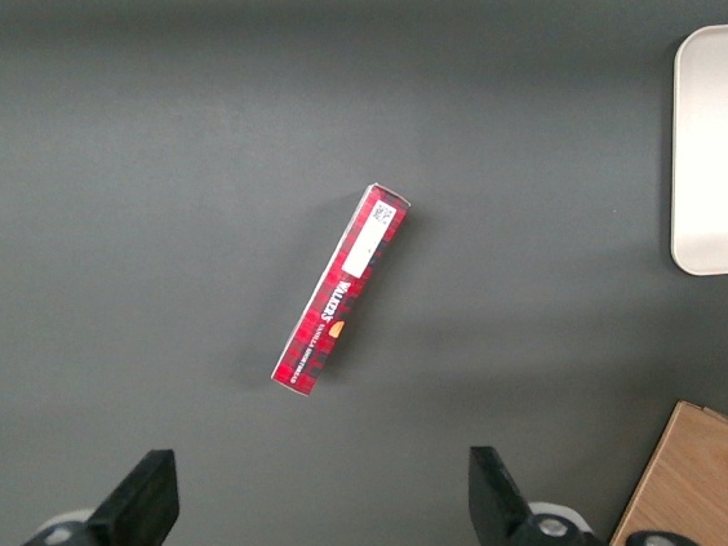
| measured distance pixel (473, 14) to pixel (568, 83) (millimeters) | 123 |
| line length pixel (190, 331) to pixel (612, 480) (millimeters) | 528 |
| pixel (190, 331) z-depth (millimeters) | 558 |
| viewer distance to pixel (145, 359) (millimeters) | 561 |
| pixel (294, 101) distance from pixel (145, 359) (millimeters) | 331 |
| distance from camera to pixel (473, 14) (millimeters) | 525 |
